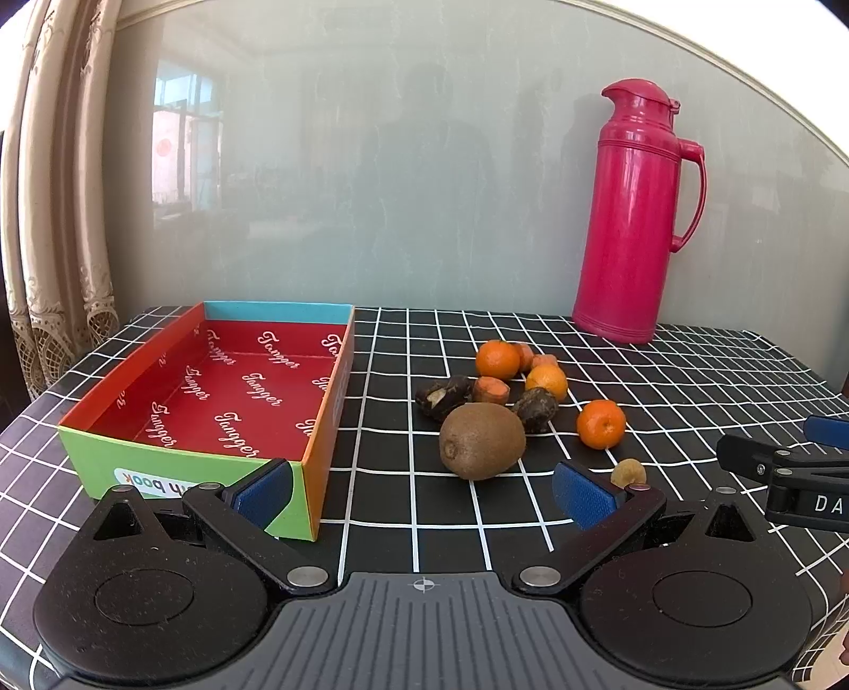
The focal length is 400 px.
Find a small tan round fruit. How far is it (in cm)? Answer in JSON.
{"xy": [629, 470], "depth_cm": 23.7}
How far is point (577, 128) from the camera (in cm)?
50.1
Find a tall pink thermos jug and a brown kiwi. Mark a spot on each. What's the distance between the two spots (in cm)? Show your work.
Tall pink thermos jug: pixel (632, 238), depth: about 46.9 cm
Brown kiwi: pixel (482, 437), depth: about 23.9 cm
Offset in the image plane: about 33.2 cm
Depth offset = 46.9 - 23.9 = 23.0 cm
Total distance = sqrt(offset in the image plane^2 + depth offset^2) = sqrt(33.2^2 + 23.0^2) = 40.4 cm
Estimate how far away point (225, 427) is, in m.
0.278
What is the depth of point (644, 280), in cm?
48.7
